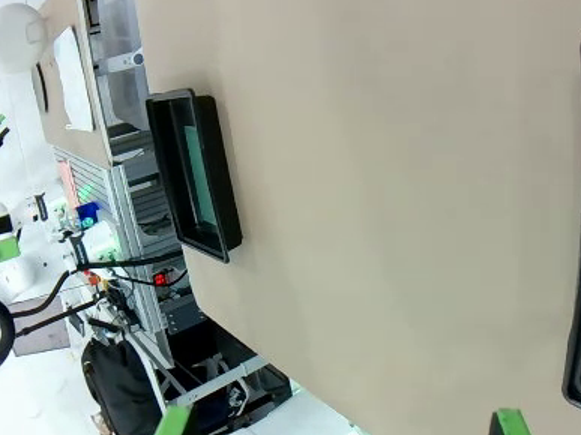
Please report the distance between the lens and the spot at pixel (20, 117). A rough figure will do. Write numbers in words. two hundred seventy centimetres
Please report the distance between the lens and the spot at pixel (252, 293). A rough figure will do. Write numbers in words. sixty-two centimetres
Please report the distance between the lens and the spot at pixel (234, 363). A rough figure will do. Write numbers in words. two hundred fifty-nine centimetres
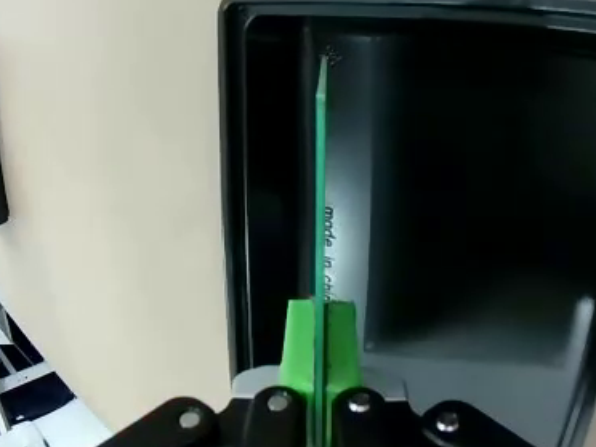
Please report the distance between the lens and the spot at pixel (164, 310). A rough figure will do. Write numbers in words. thirty-three centimetres
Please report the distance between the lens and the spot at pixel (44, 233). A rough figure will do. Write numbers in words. forty-six centimetres
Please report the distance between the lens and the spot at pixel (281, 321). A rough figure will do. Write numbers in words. twenty-two centimetres
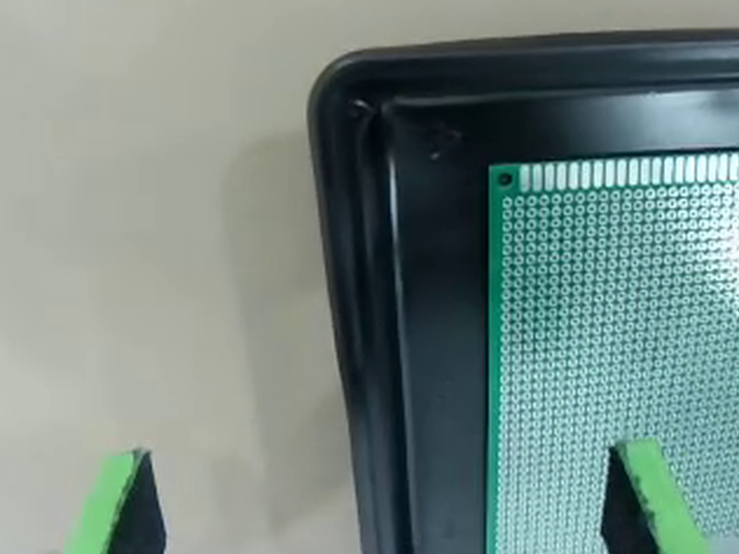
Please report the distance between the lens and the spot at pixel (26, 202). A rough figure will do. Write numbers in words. sixteen centimetres
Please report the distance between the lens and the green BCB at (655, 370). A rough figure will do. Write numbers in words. eighteen centimetres
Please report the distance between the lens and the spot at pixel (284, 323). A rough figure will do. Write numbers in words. eighteen centimetres
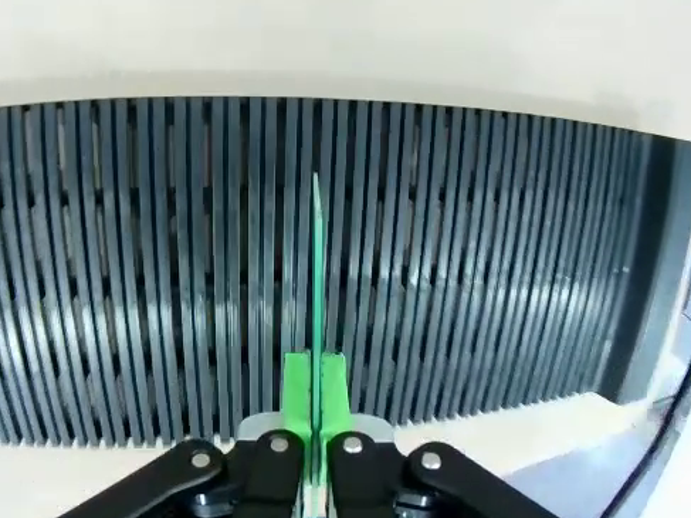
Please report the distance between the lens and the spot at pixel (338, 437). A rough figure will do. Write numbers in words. eleven centimetres
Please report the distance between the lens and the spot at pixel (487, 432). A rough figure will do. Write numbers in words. thirty-four centimetres
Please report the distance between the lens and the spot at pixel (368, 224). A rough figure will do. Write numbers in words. twenty-four centimetres
